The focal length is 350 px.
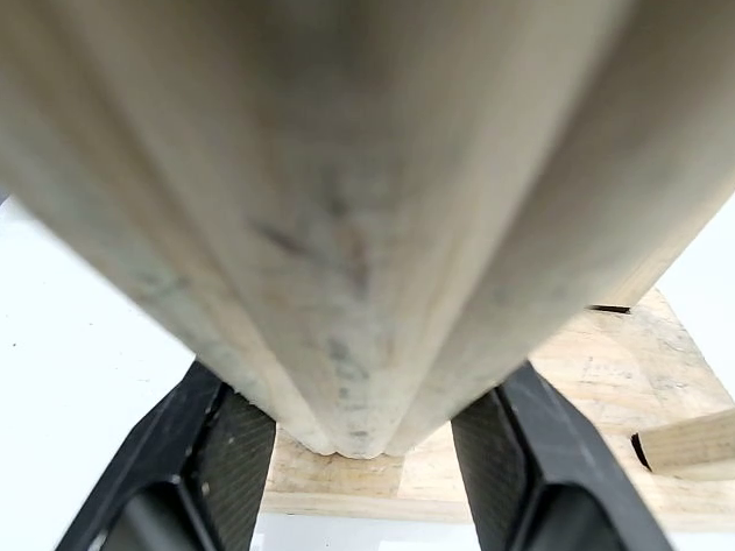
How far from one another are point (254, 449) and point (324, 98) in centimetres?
6.6

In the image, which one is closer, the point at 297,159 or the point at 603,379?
the point at 297,159

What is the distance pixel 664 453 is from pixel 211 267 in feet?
0.543

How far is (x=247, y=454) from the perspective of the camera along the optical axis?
68 millimetres

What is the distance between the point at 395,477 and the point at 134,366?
0.120 m

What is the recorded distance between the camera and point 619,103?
33mm

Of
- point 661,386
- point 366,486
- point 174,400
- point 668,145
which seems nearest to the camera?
point 668,145

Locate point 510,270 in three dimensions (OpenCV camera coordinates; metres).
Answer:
(0.019, -0.001, 0.047)

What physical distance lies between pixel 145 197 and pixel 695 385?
8.64 inches

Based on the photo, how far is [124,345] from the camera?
0.158 meters

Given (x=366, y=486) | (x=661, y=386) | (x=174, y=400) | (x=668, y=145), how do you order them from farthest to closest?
(x=661, y=386)
(x=366, y=486)
(x=174, y=400)
(x=668, y=145)

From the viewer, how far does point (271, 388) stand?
0.064 meters

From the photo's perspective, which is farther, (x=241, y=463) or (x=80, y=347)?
(x=80, y=347)

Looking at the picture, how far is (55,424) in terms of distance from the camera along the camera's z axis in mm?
133

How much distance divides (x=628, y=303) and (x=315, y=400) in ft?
0.621

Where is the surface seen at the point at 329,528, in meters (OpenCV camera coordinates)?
(-0.012, 0.078, 0.104)

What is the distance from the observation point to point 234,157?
36mm

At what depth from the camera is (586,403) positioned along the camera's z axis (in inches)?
5.80

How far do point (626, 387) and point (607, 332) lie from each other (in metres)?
0.030

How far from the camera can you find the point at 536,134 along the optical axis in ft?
0.116

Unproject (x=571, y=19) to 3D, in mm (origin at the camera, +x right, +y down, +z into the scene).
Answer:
(17, -21, 31)

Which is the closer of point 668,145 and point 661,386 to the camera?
point 668,145

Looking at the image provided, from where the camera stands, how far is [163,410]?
0.199 feet
